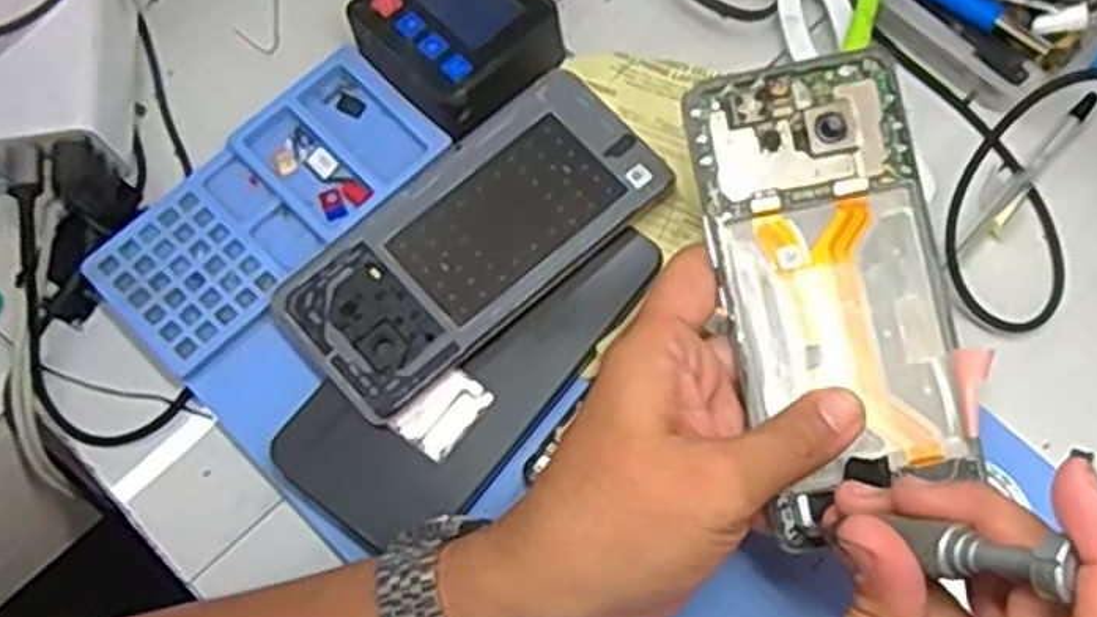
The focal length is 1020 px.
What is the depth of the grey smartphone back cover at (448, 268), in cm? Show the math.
Opposite edges: (317, 371), (622, 121)
Actual span across the view: about 16.1 cm
Span in the image = sqrt((622 - 317)^2 + (371 - 121)^2) = 394 px
Depth = focal length * actual span / span in the image = 1020 * 16.1 / 394 = 41.7 cm
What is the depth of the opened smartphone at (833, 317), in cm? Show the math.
Opposite edges: (713, 80), (817, 547)
Actual span across the view: about 16.2 cm
Span in the image = sqrt((817 - 713)^2 + (547 - 80)^2) = 478 px
Depth = focal length * actual span / span in the image = 1020 * 16.2 / 478 = 34.6 cm
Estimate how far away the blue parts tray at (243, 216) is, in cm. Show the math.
Opposite edges: (128, 328), (397, 92)
Actual span across the view: about 15.1 cm
Span in the image = sqrt((397 - 128)^2 + (328 - 92)^2) = 358 px
Depth = focal length * actual span / span in the image = 1020 * 15.1 / 358 = 43.0 cm
